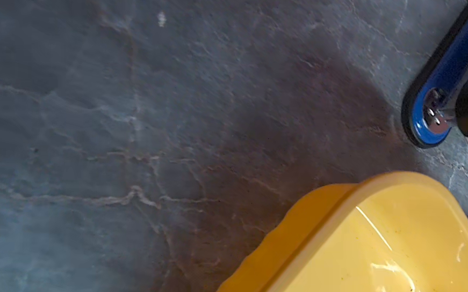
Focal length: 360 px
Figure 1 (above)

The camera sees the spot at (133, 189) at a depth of 177 millimetres.
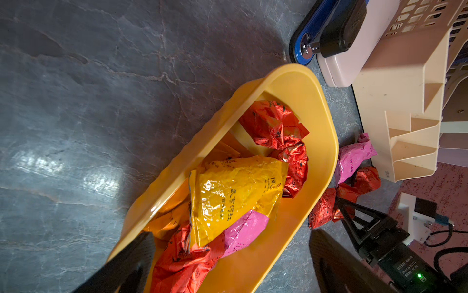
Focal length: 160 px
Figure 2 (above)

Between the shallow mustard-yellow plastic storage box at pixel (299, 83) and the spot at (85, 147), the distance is 198 millimetres.
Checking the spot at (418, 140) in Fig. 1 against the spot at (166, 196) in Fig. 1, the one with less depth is the spot at (166, 196) in Fig. 1.
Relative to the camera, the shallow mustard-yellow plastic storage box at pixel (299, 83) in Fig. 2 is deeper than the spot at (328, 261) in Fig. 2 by 82 millimetres.
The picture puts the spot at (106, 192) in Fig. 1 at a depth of 175 millimetres.
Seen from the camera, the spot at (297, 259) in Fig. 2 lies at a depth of 360 millimetres.
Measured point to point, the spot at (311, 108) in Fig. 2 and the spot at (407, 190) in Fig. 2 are 764 millimetres apart.
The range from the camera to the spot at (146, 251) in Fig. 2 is 88 millimetres.
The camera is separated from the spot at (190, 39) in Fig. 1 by 184 millimetres.
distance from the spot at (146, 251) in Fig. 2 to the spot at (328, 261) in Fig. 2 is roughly 94 millimetres
